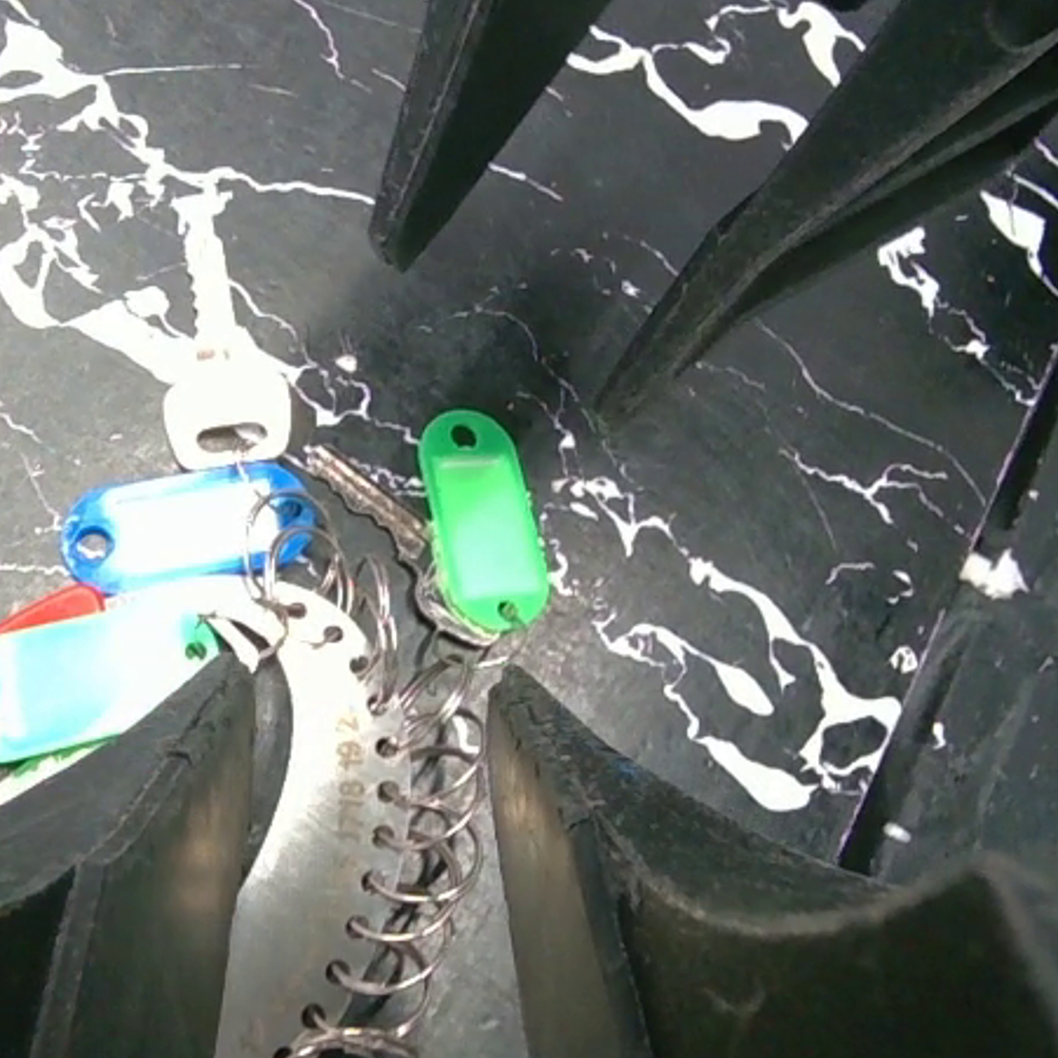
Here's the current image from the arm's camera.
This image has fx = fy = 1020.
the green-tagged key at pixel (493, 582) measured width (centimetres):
2.2
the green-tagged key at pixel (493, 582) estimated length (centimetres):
4.9
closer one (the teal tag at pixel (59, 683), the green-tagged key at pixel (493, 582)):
teal tag
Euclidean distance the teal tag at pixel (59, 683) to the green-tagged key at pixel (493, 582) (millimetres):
86
